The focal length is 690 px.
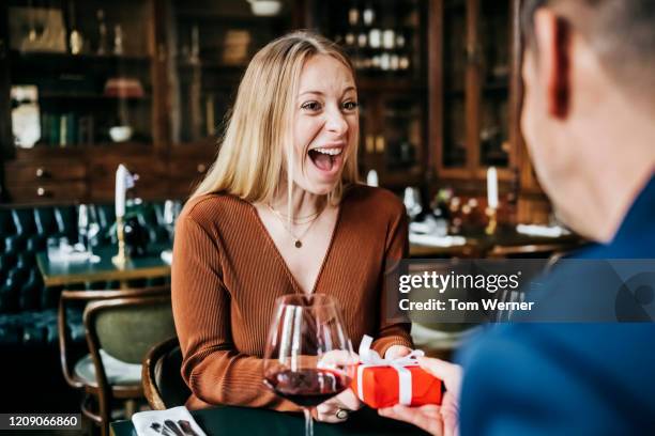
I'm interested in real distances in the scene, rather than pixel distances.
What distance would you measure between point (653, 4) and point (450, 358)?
2.22 metres

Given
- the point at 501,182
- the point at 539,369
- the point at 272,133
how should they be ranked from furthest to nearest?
the point at 501,182 > the point at 272,133 > the point at 539,369

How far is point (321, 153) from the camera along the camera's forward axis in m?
1.47

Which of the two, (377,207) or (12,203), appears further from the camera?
(12,203)

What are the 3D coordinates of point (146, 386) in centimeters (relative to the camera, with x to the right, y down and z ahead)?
(-33, 31, 127)

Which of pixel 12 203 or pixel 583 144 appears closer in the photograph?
pixel 583 144

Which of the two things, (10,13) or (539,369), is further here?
(10,13)

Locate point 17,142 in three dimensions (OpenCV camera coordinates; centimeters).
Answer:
(-186, -45, 413)

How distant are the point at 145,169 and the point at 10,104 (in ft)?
2.85

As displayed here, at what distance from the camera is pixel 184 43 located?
4.66 metres

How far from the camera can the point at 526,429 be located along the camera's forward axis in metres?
0.34

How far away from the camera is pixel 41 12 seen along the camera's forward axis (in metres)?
4.21

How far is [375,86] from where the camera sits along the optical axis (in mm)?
5078

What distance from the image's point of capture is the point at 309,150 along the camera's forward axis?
1452mm

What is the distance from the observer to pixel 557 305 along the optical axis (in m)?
0.36

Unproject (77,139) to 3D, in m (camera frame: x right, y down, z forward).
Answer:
(-1.57, -0.49, 4.32)

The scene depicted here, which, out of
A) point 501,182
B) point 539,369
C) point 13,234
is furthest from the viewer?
point 501,182

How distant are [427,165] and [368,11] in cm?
124

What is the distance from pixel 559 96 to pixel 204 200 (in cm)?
111

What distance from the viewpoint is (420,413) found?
3.04 feet

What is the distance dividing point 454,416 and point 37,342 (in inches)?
99.4

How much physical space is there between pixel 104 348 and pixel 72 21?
117 inches

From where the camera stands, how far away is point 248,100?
1427 mm
